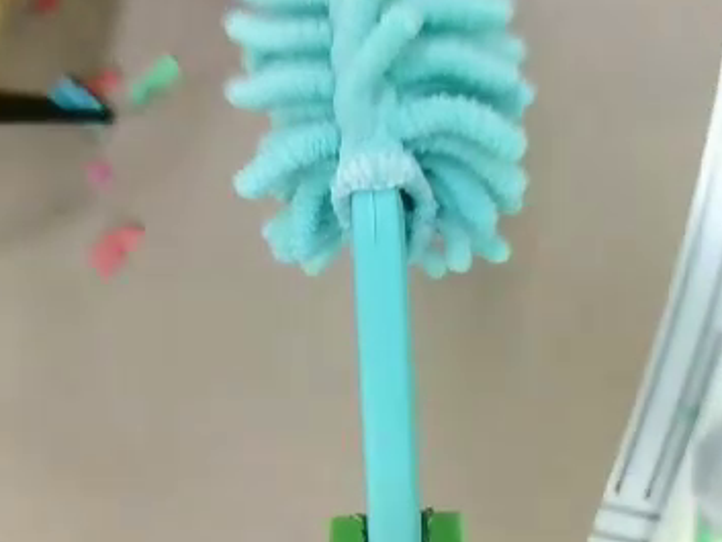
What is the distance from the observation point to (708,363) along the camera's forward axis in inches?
23.18

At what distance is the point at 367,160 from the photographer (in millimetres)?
128

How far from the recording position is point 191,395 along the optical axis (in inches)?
20.77

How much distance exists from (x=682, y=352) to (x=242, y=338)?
1.200ft

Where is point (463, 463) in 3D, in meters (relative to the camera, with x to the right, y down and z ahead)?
(0.071, 0.132, 0.500)

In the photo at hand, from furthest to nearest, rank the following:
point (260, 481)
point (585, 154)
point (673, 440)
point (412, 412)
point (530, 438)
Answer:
point (673, 440) > point (260, 481) > point (530, 438) > point (585, 154) > point (412, 412)

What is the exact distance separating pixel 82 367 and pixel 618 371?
391 millimetres

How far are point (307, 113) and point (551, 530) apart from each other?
442 millimetres

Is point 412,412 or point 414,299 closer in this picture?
point 412,412

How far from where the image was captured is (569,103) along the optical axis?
451 mm

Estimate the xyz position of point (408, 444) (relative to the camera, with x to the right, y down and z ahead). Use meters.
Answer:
(0.008, 0.030, 0.126)

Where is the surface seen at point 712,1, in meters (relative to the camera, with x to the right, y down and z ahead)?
(0.225, -0.178, 0.423)

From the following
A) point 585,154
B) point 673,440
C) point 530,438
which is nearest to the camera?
point 585,154

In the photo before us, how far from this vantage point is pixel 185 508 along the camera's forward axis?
0.546m

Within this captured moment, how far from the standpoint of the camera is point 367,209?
131mm

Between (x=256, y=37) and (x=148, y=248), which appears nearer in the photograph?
(x=256, y=37)

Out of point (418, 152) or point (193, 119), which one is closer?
point (418, 152)

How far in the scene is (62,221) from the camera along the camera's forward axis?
525 mm

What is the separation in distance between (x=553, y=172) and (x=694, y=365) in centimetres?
25.4

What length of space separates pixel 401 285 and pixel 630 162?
1.197ft

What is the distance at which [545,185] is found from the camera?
46.2 cm

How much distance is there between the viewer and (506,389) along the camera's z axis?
0.487m

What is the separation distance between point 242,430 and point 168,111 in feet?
0.764
